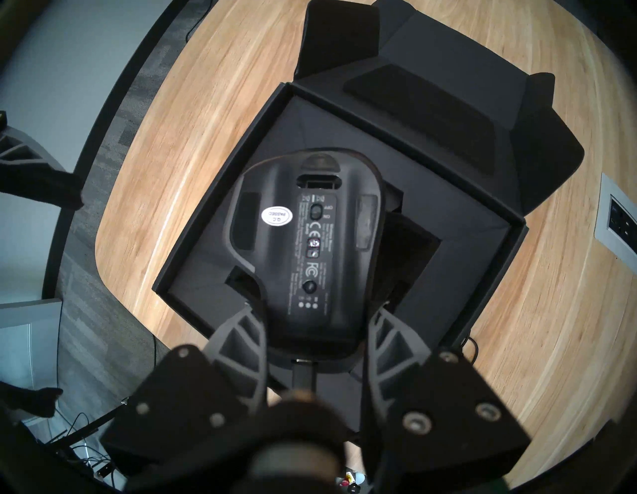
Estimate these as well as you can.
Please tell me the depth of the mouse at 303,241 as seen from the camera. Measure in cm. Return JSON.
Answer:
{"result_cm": 11.1}
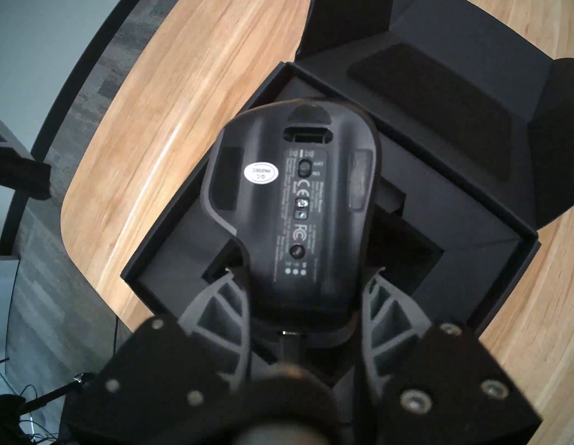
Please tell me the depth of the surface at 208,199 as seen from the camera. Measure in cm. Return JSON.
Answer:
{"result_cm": 11.7}
